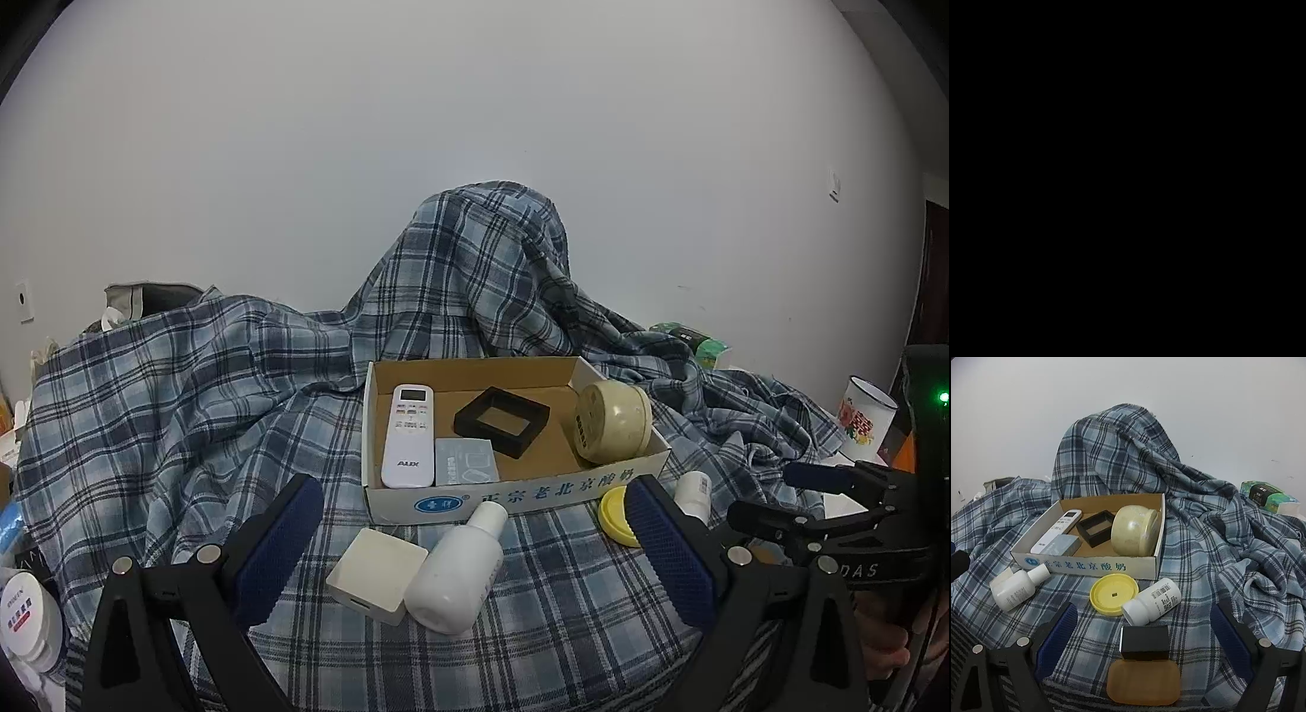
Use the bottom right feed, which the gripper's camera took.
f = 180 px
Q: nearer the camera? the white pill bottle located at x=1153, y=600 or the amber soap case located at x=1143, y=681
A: The amber soap case.
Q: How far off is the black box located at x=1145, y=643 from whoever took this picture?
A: 13.7 centimeters.
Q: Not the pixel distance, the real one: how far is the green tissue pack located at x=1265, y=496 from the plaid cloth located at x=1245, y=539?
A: 15.4 centimeters.
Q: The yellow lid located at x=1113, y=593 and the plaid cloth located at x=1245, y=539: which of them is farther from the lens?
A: The plaid cloth.
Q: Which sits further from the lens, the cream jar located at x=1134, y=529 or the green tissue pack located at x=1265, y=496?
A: The green tissue pack.
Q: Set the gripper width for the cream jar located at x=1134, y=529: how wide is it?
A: 5.8 centimeters.
